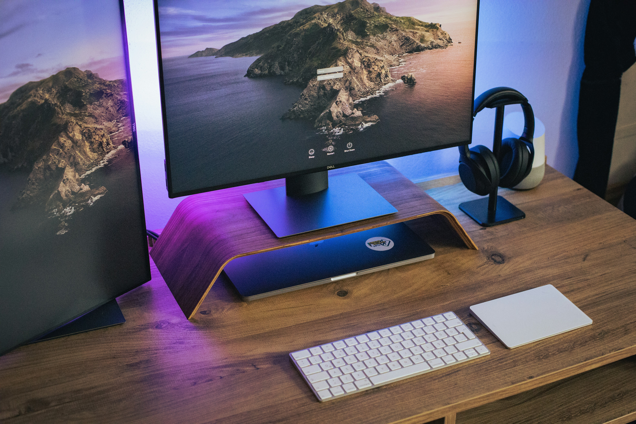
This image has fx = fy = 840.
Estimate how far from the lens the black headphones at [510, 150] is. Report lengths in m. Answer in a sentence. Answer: The z-distance from the camera to the black headphones at [510, 150] is 1.581 meters.
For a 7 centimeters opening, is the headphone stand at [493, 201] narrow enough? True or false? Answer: False
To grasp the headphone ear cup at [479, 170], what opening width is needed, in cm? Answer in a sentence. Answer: The headphone ear cup at [479, 170] is approximately 7.1 centimeters in width.
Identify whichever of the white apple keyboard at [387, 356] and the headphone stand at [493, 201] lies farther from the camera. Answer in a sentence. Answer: Of the white apple keyboard at [387, 356] and the headphone stand at [493, 201], the more distant from the viewpoint is the headphone stand.
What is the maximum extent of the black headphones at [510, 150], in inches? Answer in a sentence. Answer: Based on the photo, the length of the black headphones at [510, 150] is estimated at 8.0 inches.
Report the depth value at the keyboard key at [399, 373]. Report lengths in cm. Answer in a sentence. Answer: The depth of the keyboard key at [399, 373] is 120.4 centimeters.
